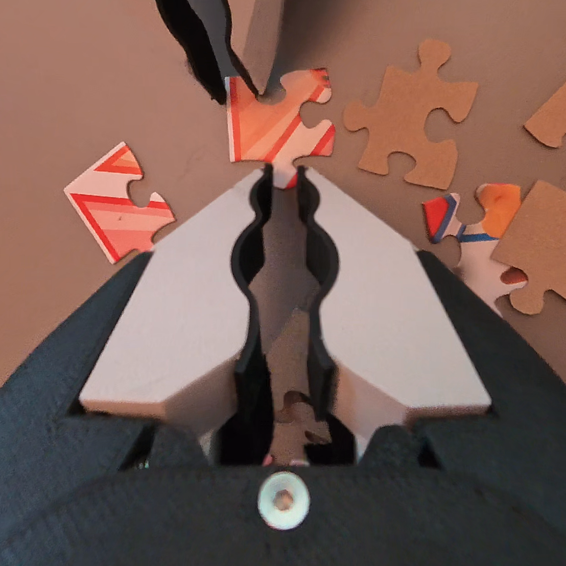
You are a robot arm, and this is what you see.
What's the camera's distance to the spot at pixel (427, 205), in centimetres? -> 14.7
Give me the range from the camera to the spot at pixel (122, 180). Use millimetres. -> 162
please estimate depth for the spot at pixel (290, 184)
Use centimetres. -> 15.2
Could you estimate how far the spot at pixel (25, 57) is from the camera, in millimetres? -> 157
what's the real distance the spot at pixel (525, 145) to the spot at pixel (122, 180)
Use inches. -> 6.0
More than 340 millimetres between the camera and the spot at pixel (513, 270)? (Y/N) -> N.
